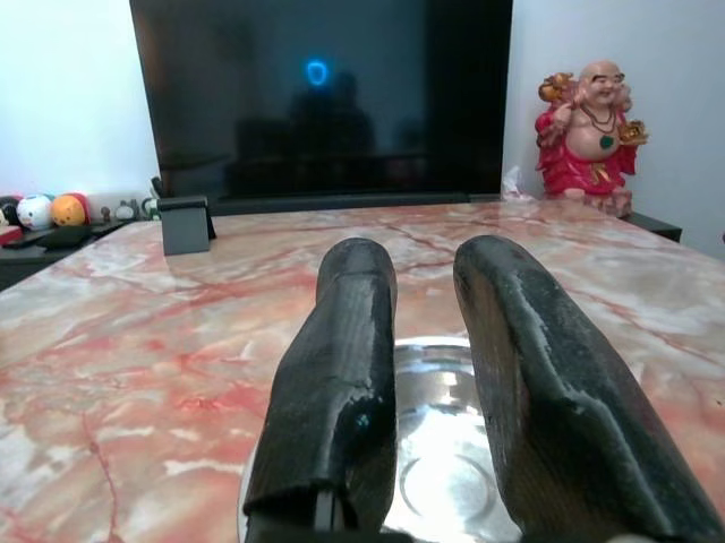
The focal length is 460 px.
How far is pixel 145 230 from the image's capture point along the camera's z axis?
84.8 cm

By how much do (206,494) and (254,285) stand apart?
320 mm

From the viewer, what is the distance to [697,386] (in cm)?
33.1

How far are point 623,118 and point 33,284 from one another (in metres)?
1.64

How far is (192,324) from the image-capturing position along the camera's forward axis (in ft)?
1.52

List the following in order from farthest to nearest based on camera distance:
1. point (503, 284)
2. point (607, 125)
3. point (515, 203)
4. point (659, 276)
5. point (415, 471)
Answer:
point (607, 125), point (515, 203), point (659, 276), point (415, 471), point (503, 284)

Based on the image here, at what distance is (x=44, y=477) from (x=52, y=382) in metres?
0.12

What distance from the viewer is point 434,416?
280 millimetres

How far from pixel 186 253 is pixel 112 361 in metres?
0.32

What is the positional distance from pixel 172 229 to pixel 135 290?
0.533ft

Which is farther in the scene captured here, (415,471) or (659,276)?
(659,276)

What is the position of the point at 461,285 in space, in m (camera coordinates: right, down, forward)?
(0.023, 0.005, 0.106)

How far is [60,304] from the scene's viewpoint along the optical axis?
1.742 feet

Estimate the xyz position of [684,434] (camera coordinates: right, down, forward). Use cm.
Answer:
(20.4, 10.8, 28.4)

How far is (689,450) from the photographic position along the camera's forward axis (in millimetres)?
271

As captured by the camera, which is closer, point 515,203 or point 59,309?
point 59,309

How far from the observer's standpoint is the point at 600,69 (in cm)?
139.4

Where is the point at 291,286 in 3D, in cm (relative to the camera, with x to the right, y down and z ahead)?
(-8.3, 2.8, 54.5)

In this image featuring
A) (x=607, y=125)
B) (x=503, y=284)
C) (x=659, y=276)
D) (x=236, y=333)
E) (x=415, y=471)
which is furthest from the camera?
(x=607, y=125)

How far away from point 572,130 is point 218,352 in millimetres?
1385

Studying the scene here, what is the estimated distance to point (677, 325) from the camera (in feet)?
1.37

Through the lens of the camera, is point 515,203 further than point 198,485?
Yes

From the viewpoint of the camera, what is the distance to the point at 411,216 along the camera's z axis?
85.8 cm
